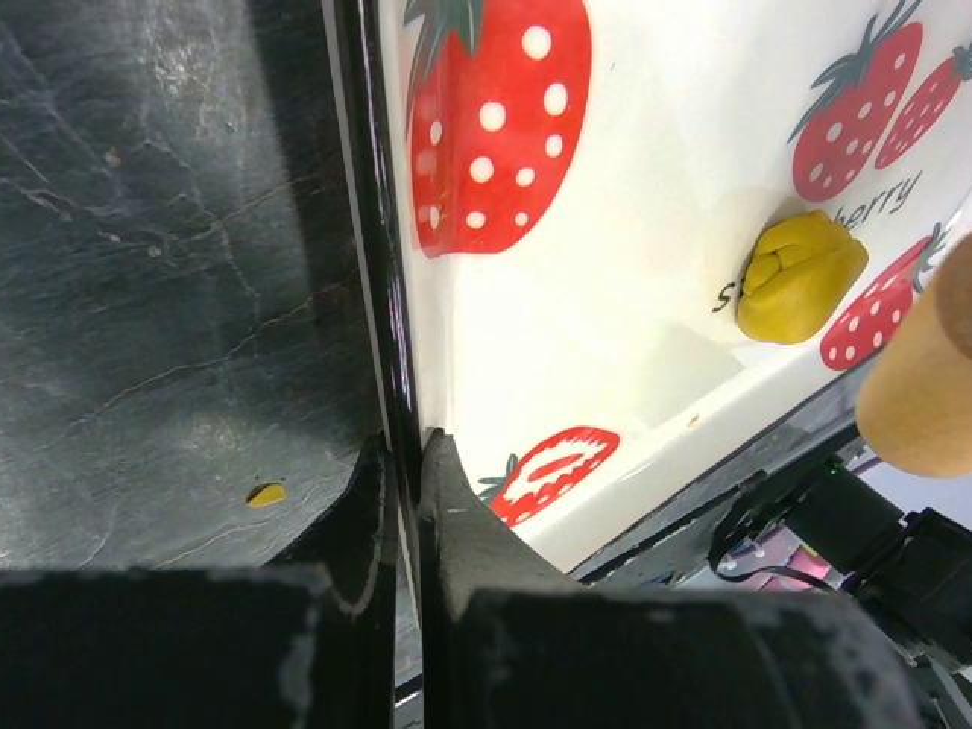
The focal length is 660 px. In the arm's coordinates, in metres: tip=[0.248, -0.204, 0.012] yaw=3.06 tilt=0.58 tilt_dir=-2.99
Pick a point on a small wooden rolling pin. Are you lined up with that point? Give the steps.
Small wooden rolling pin: at (957, 391)
Where the gripper would land: (396, 429)
Error right in the picture ≈ 0.112 m
Error up in the picture ≈ 0.008 m
Picture right, in the arm's axes = (cos(yaw), sin(yaw)) = (cos(3.06), sin(3.06)) = (-0.997, 0.082)
Picture up, in the arm's axes = (-sin(yaw), cos(yaw)) = (-0.082, -0.997)
Move = error right × picture right + error up × picture up = 0.112 × (-0.997, 0.082) + 0.008 × (-0.082, -0.997) = (-0.112, 0.001) m
Goal = tip + move = (0.248, -0.204) + (-0.112, 0.001) = (0.136, -0.203) m
Distance to move = √((-0.112)² + 0.001²) = 0.112 m
Lined up (within 0.02 m)? 0.112 ≥ 0.02, so no
